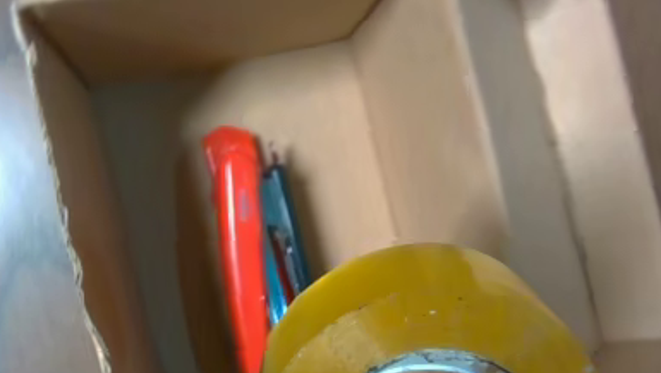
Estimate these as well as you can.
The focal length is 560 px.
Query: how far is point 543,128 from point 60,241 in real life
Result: Roughly 24.9 cm.
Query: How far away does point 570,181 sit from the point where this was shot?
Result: The camera is 31.3 cm from point 570,181.
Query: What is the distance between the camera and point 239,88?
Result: 27.7 cm or so.
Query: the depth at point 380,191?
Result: Depth: 28.9 cm.
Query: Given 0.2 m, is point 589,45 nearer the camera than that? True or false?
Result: False
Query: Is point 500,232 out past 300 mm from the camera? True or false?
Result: False
